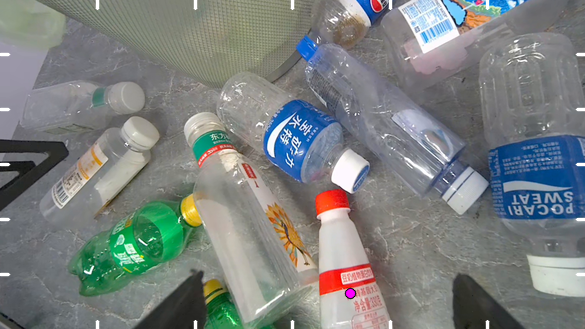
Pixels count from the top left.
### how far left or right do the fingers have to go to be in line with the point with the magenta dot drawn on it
Close to 0.7 in right.

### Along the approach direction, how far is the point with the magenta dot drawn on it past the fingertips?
Around 3.0 in to go.

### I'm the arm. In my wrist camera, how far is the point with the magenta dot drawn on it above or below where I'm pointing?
Estimate: 4.4 in down.

